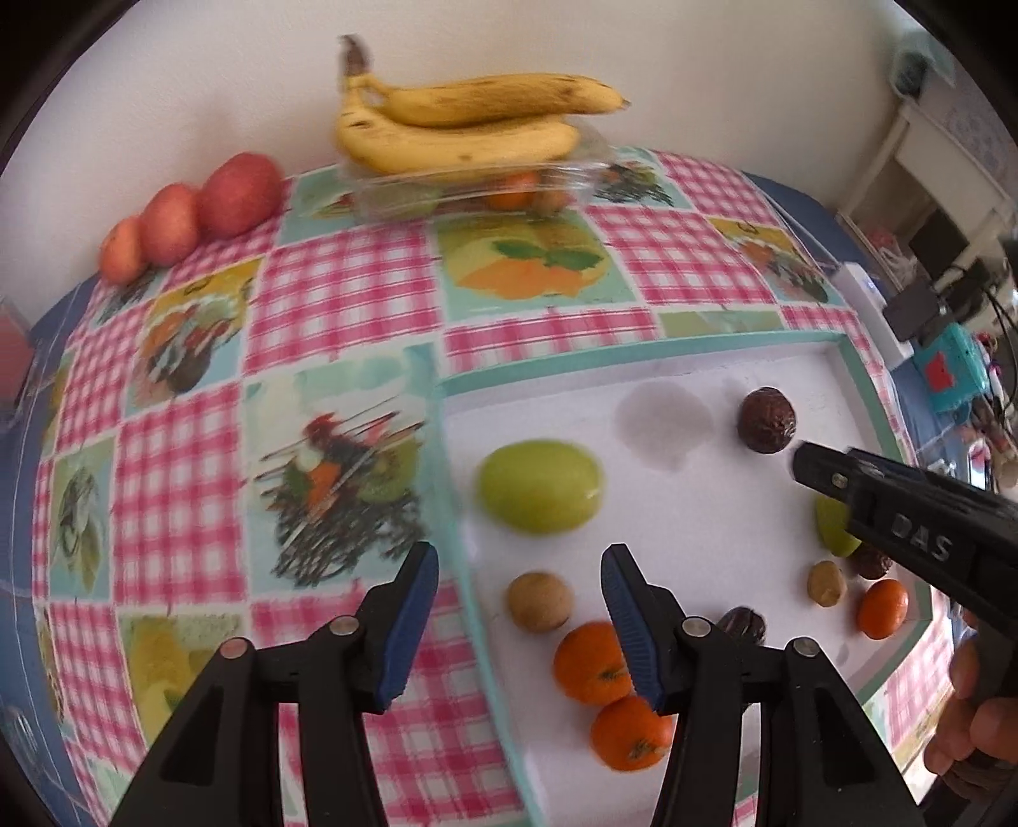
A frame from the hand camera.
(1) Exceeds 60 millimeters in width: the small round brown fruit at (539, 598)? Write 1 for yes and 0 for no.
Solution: 0
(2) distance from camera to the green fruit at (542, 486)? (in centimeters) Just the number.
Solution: 14.4
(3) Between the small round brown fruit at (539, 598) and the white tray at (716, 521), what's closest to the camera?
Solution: small round brown fruit
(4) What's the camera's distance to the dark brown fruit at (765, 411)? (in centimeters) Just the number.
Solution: 17.6
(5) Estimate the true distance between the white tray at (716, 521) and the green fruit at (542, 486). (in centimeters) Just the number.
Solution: 10.3
